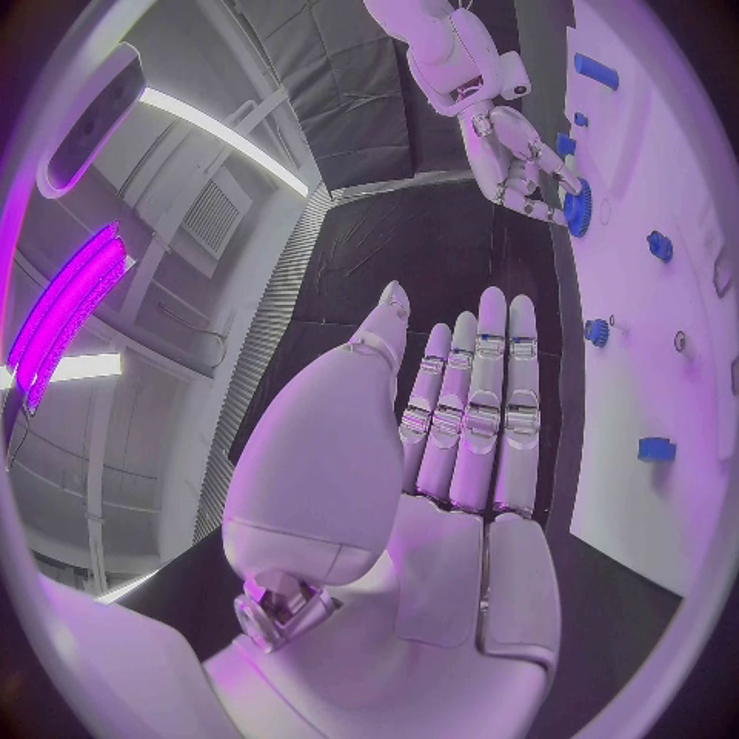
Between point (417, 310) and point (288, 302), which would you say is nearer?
point (417, 310)

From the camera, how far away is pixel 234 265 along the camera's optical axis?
163.6cm

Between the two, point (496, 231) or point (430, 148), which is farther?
point (430, 148)

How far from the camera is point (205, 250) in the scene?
4.808ft

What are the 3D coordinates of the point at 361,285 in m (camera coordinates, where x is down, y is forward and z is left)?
(-0.343, 0.973, 0.059)

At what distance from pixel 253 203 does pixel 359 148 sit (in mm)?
1513

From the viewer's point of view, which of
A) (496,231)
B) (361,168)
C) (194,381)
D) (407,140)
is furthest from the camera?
(194,381)

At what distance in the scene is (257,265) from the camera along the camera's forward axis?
1.607 meters

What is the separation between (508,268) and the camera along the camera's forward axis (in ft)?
2.168

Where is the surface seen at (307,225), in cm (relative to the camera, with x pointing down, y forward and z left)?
(-94.6, 145.4, 52.4)

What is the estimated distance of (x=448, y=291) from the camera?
2.473 ft

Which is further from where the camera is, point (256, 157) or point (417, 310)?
point (256, 157)

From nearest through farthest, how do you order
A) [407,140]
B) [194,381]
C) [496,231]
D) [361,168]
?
[496,231]
[407,140]
[361,168]
[194,381]

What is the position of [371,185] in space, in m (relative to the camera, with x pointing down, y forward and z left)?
(-1.033, 1.209, 0.009)

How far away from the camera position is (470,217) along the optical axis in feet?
2.609

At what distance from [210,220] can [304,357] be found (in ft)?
5.469

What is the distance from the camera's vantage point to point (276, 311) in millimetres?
1289

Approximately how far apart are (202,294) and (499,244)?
2.316m

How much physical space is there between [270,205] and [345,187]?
4.006 feet

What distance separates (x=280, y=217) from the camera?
174.0 centimetres

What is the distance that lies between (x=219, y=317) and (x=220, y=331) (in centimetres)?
12.9

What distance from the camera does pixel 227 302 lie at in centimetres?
155.0

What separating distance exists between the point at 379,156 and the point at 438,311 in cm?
88.6
